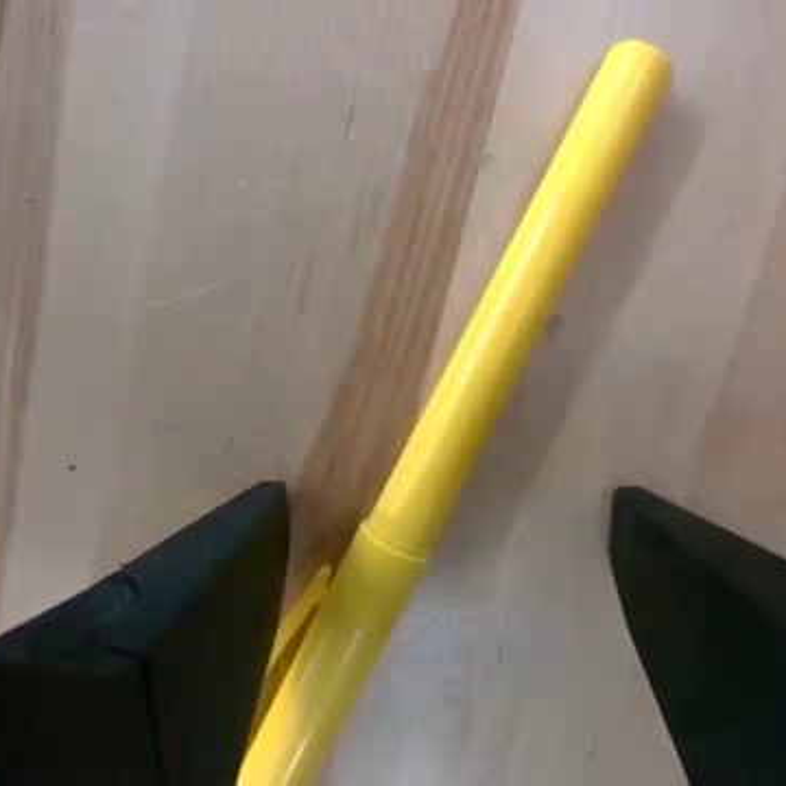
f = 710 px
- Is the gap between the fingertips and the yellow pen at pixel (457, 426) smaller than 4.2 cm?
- yep
